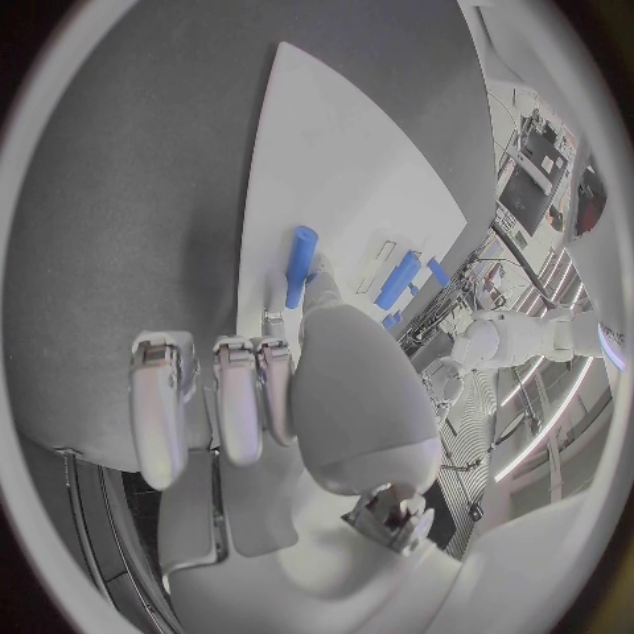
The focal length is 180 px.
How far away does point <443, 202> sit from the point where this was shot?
About 16.1cm
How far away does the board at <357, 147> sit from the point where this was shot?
About 8.3cm
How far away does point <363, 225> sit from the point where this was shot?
About 13.0cm
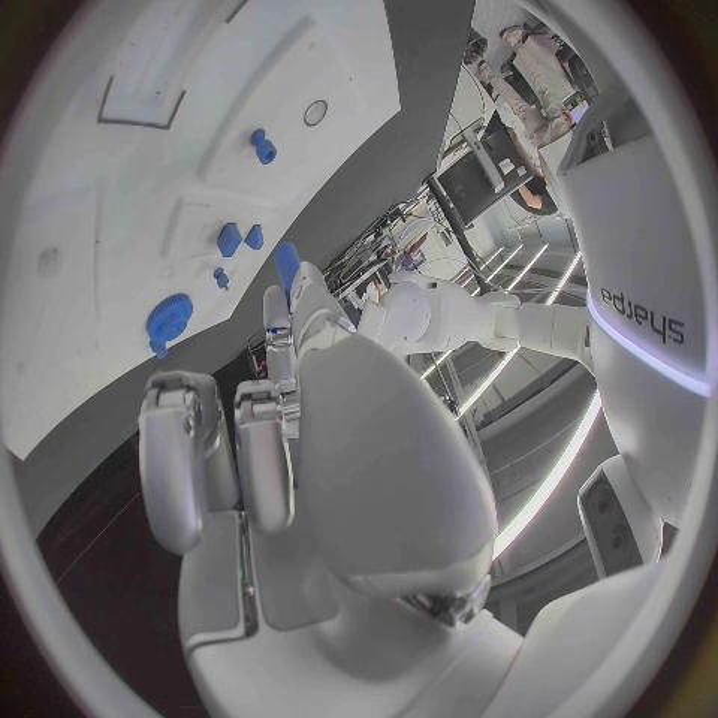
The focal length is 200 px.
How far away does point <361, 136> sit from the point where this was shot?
About 17.8cm
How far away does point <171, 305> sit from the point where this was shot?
About 16.5cm
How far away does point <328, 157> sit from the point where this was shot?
About 18.0cm
